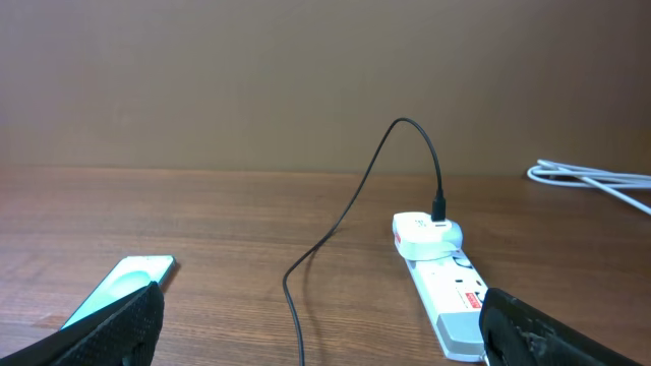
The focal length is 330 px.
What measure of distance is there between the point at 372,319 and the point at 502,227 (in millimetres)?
257

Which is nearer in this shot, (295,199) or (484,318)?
(484,318)

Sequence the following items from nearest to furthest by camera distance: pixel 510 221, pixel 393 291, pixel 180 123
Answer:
pixel 393 291
pixel 510 221
pixel 180 123

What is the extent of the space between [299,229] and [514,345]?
39.7 centimetres

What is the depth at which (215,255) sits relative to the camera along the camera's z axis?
415mm

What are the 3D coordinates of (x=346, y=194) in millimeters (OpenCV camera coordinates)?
(40, 21, 559)

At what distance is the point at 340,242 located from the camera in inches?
17.20

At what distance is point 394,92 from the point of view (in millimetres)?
572

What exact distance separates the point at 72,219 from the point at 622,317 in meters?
0.70

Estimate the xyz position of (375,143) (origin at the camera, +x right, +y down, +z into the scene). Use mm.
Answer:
(99, -72, 615)

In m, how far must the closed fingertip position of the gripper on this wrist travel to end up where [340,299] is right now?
0.27

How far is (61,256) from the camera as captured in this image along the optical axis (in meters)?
0.42

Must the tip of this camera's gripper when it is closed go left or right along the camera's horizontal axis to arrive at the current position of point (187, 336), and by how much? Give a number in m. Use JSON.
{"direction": "left", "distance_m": 0.125}

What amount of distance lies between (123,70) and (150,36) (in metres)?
0.09

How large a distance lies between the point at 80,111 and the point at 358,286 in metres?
0.65

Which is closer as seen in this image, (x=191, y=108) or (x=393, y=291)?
(x=393, y=291)

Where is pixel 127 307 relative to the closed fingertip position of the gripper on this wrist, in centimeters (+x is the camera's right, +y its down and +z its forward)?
(-4.6, -0.5, -1.7)

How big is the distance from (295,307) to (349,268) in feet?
0.27

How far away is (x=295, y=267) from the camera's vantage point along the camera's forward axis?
1.284 feet

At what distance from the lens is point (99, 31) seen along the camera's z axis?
22.71 inches

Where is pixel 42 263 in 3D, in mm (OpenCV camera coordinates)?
(-349, 102, 407)

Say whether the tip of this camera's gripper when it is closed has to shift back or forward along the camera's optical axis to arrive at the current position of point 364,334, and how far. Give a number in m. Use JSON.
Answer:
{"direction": "forward", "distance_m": 0.209}

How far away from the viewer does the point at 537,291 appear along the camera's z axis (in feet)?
1.14

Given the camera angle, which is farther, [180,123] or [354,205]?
[180,123]

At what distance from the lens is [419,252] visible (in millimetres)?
353

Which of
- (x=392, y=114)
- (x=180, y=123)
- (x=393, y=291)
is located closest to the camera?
(x=393, y=291)

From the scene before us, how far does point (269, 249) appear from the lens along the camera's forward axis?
0.43m
